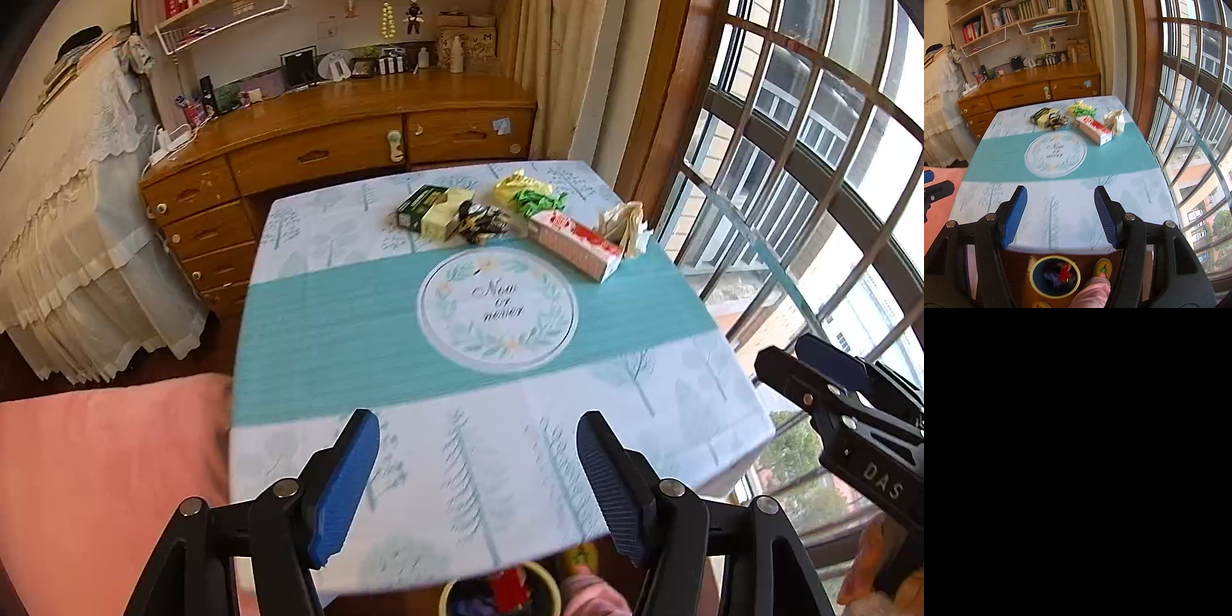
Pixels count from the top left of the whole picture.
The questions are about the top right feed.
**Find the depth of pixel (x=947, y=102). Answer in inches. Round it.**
34

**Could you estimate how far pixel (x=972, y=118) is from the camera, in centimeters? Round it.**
102

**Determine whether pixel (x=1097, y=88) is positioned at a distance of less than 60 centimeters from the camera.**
no

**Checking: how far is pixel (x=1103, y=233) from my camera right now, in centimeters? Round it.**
29

